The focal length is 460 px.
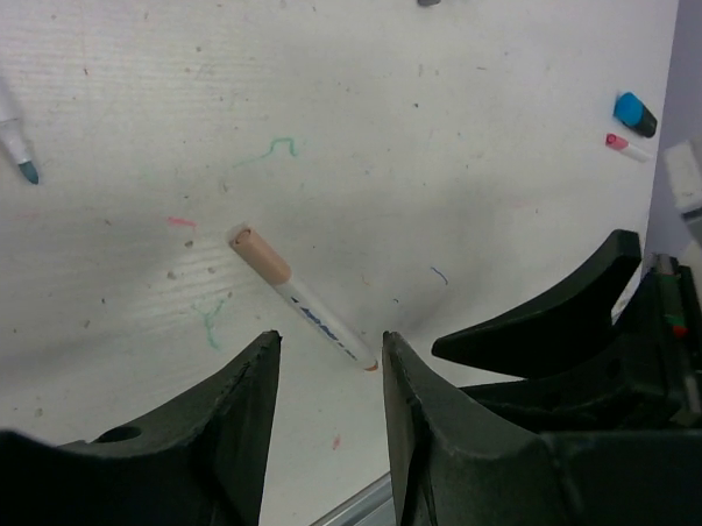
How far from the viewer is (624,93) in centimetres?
46.8

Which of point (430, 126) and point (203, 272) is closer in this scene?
point (203, 272)

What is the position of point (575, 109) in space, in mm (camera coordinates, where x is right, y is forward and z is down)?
(204, 404, -139)

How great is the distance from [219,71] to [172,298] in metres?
0.10

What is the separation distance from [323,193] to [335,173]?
1.3cm

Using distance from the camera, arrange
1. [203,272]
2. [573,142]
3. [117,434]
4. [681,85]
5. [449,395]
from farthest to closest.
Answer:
[681,85] → [573,142] → [203,272] → [449,395] → [117,434]

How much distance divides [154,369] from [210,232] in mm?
64

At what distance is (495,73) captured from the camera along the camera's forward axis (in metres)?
0.32

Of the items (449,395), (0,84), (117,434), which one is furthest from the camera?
(0,84)

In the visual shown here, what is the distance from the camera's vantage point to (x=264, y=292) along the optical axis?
228 mm

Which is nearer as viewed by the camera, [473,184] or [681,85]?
[473,184]

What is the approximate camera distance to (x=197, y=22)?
7.26 inches

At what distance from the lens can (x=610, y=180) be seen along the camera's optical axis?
485 mm

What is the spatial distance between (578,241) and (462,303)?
193mm

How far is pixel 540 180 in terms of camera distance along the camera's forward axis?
1.265 feet

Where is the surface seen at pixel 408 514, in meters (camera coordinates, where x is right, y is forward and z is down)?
(0.011, 0.086, 0.049)

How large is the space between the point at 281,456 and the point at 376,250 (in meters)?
0.13

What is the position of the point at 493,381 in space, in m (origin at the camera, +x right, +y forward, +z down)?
(0.124, 0.391, 0.103)

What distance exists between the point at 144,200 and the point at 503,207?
0.27 metres

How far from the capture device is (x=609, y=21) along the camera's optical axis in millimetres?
419

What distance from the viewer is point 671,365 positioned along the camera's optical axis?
157 millimetres

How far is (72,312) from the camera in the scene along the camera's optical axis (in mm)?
174

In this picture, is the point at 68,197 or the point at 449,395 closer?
the point at 449,395
